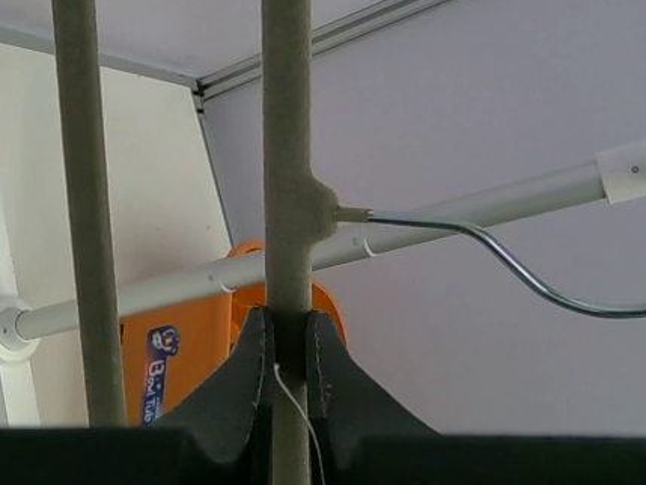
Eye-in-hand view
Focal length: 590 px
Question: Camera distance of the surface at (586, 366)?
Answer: 80.5 cm

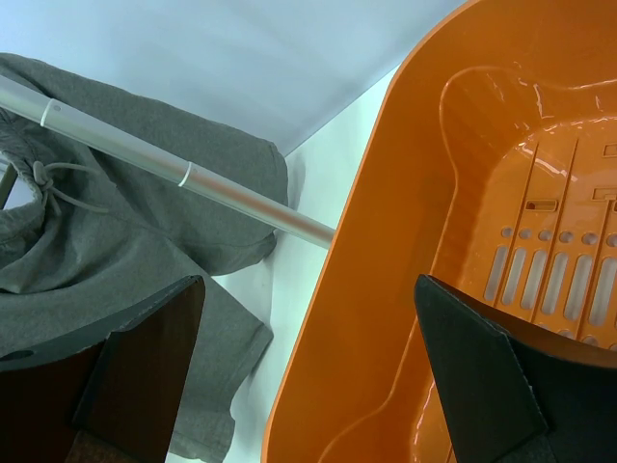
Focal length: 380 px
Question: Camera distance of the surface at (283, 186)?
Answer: 63.8 cm

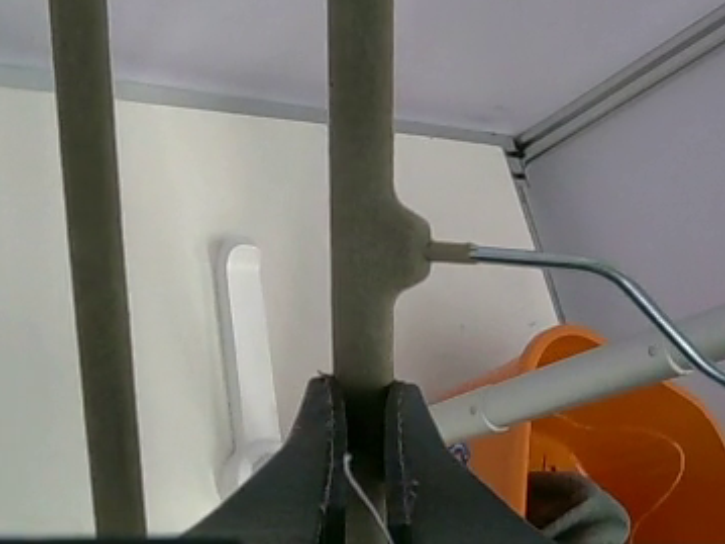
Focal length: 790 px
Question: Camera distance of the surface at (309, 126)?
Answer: 74.4 cm

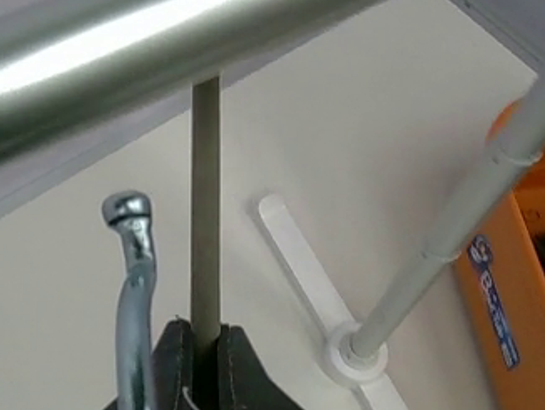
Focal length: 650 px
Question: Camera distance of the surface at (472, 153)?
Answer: 76.1 cm

